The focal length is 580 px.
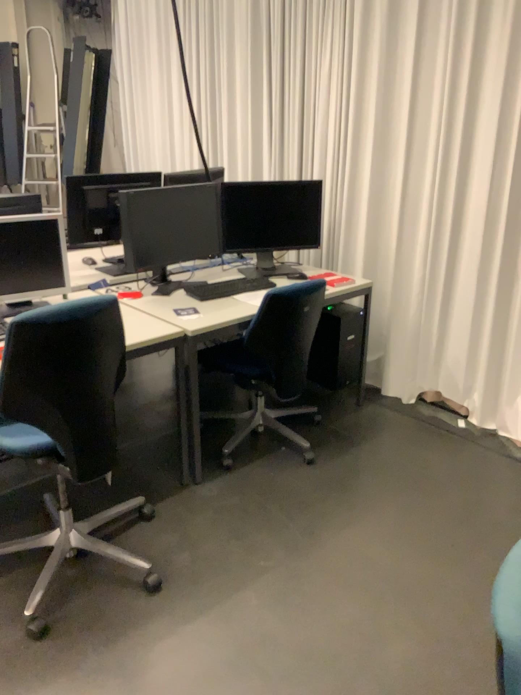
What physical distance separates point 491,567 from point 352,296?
1.43 meters

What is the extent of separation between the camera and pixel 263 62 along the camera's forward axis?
359cm

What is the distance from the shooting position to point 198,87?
409 cm

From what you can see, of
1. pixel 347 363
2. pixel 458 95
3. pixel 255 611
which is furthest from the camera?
pixel 347 363

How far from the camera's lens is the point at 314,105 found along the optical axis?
130 inches

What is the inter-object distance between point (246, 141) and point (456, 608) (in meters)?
3.02

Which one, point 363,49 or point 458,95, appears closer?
point 458,95

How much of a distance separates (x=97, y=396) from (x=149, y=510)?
807 mm

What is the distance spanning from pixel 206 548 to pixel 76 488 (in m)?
0.63

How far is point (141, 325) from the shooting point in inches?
91.9

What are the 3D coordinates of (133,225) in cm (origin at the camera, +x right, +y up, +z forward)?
(-58, 53, 267)

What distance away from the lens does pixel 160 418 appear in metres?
3.19

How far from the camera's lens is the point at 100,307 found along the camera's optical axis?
5.68 feet

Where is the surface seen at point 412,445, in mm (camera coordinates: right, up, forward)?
(767, -528, 2920)

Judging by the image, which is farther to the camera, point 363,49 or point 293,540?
point 363,49

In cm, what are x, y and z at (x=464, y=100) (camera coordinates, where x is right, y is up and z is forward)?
(95, 111, 269)

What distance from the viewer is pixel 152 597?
195 centimetres

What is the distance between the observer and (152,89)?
15.2ft

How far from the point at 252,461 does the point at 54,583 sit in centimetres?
108

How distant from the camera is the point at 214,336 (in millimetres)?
2553

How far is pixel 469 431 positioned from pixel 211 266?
5.36 feet

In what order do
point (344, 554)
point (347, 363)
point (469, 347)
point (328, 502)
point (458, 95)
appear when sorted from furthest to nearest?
1. point (347, 363)
2. point (469, 347)
3. point (458, 95)
4. point (328, 502)
5. point (344, 554)

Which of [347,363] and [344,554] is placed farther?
[347,363]
